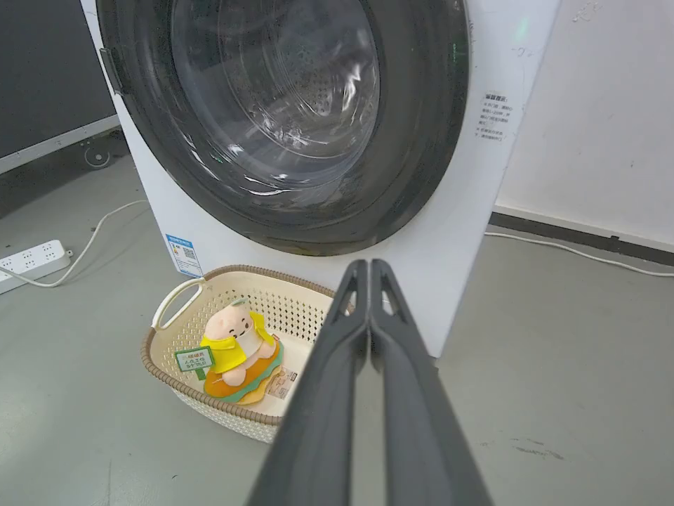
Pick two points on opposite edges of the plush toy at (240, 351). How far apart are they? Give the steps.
Physical span ≈ 12.1 cm
Opposite edges: (211, 354), (282, 348)
Apparent span = √((282 − 211)² + (354 − 348)²) = 71 px
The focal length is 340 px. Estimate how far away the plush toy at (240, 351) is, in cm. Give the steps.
Depth = focal length × physical span / apparent span = 340 × 12.1 / 71 = 57.9 cm
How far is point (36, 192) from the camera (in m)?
1.102
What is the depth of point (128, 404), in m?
0.577
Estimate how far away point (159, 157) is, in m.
0.531
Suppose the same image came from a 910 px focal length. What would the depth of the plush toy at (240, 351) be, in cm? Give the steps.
Depth = focal length × physical span / apparent span = 910 × 12.1 / 71 = 155.1 cm
